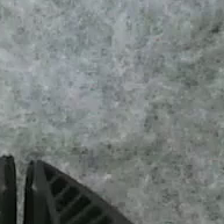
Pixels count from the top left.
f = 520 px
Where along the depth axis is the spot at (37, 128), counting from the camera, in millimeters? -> roughly 137 mm
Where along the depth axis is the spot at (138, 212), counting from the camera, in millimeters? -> roughly 143 mm
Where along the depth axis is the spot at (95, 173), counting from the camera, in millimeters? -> roughly 140 mm
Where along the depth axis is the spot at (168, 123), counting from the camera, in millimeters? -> roughly 146 mm
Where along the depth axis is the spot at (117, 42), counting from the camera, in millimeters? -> roughly 143 mm
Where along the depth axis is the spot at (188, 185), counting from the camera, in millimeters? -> roughly 146 mm
